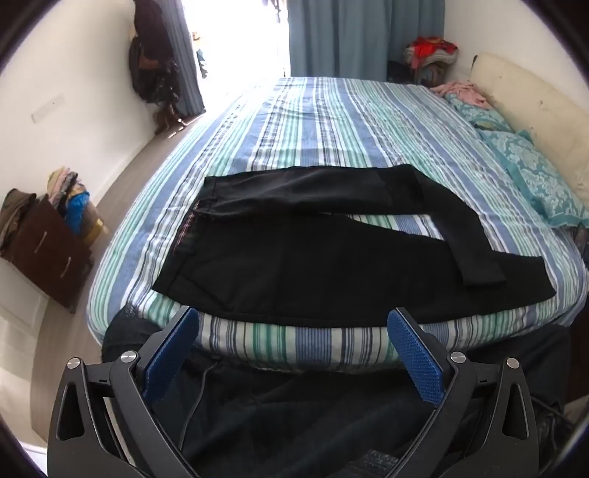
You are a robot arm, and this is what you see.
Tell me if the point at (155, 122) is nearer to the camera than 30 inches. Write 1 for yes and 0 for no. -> 0
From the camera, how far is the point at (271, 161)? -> About 590 millimeters
